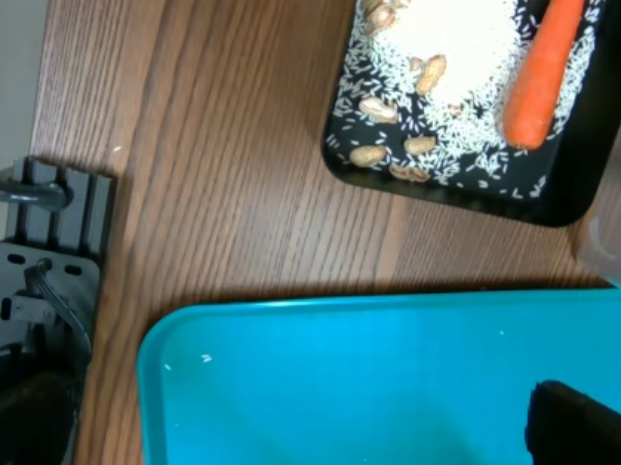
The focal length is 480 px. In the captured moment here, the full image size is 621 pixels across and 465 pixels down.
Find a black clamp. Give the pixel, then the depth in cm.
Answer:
[49,243], 30.3 cm

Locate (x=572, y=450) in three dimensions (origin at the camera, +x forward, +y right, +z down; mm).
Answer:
(82, 44, 37)

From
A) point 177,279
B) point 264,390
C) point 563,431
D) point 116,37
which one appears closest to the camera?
point 563,431

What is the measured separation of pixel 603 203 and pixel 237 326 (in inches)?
11.23

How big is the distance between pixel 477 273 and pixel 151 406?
0.869 ft

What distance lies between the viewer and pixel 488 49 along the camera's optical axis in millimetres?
324

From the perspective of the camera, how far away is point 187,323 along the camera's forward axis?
0.350 metres

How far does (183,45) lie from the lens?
30.7 cm

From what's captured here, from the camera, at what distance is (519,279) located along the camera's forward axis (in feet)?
1.223

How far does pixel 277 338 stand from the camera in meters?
0.361

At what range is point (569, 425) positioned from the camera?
0.083 metres

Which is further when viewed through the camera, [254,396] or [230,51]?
[254,396]

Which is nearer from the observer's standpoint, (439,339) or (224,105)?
(224,105)

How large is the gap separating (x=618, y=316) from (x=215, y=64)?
0.364 m

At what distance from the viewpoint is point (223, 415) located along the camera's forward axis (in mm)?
371

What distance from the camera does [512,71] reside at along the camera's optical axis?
0.330 meters

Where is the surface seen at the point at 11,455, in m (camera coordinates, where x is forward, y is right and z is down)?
(0.076, -0.048, 0.036)

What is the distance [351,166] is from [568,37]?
0.530 ft
